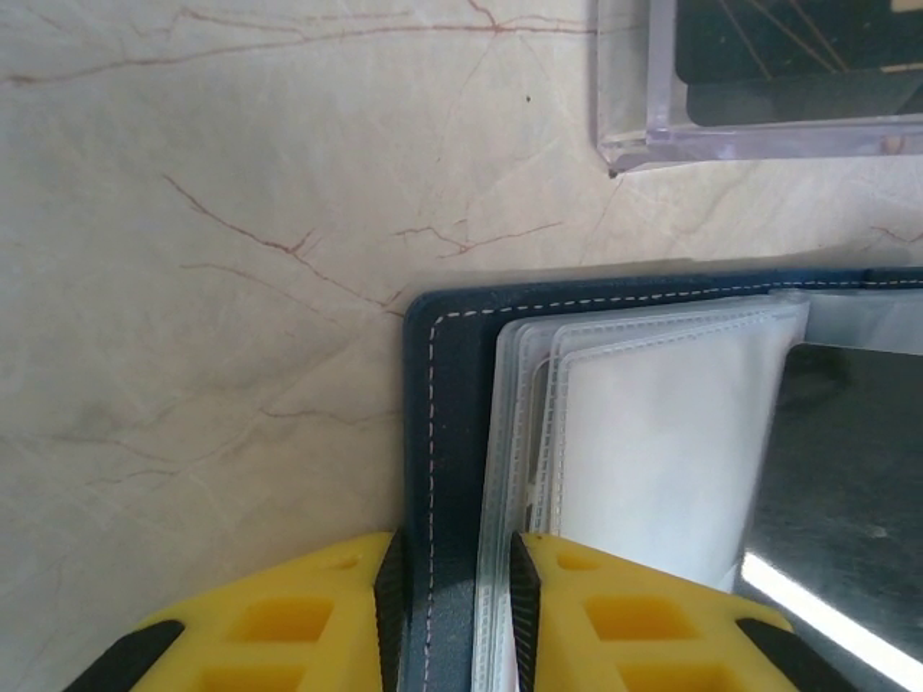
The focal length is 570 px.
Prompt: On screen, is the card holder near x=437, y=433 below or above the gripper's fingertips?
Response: In the picture, the card holder near x=437, y=433 is above the gripper's fingertips.

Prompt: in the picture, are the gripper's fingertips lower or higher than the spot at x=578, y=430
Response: In the picture, the gripper's fingertips appear lower than the spot at x=578, y=430.

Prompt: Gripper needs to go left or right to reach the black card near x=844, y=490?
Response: Hmm, right.

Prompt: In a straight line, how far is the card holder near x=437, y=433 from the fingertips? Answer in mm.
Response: Around 25mm, I'd say.

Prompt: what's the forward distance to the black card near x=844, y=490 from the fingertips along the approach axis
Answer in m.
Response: The black card near x=844, y=490 is 0.014m ahead.

